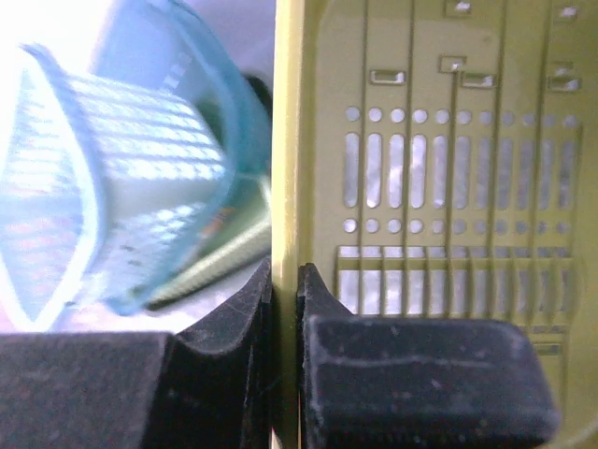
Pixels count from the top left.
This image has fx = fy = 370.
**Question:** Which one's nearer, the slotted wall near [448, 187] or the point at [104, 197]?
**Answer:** The slotted wall near [448, 187].

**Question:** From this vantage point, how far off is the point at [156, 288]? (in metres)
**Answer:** 0.435 m.

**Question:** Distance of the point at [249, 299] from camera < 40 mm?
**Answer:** No.

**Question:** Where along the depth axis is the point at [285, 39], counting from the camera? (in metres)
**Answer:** 0.106 m.

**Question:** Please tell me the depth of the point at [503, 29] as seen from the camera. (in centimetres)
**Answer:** 20.2 cm.

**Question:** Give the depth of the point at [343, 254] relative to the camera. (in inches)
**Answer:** 8.3 in.

